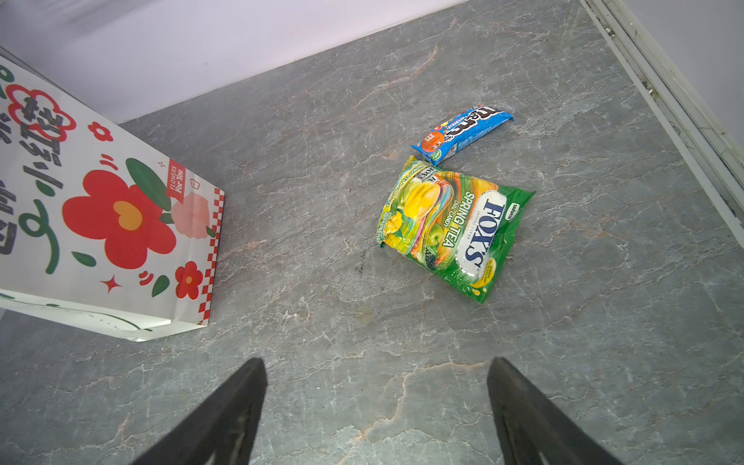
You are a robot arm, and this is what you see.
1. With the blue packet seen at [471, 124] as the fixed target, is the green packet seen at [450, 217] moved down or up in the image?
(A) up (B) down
A
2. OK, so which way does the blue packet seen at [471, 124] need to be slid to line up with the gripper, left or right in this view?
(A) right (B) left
B
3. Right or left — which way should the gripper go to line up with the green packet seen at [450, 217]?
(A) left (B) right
B
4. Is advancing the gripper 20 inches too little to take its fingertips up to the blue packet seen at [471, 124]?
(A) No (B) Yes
A
